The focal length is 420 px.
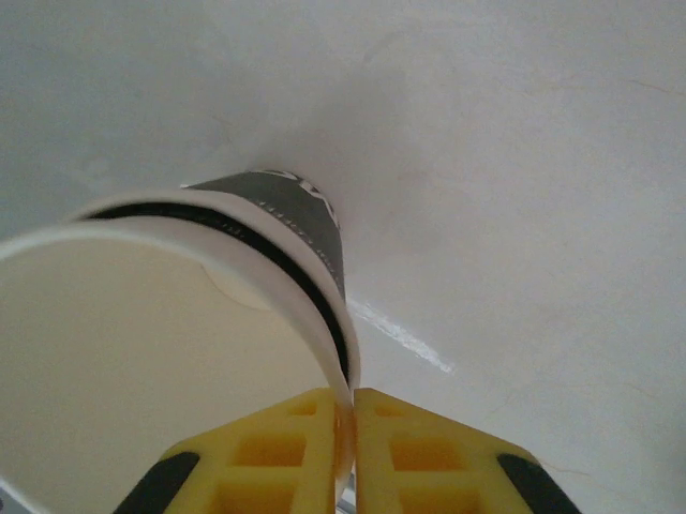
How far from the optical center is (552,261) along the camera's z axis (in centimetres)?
20.3

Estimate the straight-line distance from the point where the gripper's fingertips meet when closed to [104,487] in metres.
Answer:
0.07

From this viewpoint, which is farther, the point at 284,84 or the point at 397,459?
the point at 284,84

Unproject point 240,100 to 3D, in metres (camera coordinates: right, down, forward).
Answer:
(-0.044, -0.069, 0.185)

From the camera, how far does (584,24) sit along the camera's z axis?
0.17 metres

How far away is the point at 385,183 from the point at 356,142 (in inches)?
0.89

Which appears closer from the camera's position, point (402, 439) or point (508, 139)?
point (402, 439)

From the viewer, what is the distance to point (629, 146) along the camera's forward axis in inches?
7.19

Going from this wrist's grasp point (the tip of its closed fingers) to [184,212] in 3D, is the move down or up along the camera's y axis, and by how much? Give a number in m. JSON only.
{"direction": "up", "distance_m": 0.043}

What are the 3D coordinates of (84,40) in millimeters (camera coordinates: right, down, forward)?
(-111, -94, 180)

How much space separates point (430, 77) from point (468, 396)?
0.17 m

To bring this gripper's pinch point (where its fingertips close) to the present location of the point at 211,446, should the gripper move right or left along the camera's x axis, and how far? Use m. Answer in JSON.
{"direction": "left", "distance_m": 0.022}

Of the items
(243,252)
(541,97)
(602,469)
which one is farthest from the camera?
(602,469)

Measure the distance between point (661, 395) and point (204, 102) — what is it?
278 millimetres

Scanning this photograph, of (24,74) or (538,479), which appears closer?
(538,479)

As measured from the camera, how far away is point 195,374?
5.32 inches

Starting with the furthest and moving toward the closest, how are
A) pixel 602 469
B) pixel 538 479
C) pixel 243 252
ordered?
pixel 602 469
pixel 243 252
pixel 538 479

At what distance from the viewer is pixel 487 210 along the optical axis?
0.20 meters

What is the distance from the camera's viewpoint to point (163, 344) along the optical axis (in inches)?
5.23

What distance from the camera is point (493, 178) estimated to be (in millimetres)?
191

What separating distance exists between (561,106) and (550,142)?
0.01 meters

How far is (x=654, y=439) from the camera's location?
0.24 meters

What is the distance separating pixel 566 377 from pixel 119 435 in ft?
0.70

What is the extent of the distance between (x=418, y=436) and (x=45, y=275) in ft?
0.29

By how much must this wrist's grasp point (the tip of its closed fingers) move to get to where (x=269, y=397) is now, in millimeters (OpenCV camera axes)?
(-24, 11, 40)

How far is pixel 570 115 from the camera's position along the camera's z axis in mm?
180

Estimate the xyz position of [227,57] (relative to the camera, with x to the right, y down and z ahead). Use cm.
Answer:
(-4.9, -8.6, 17.9)
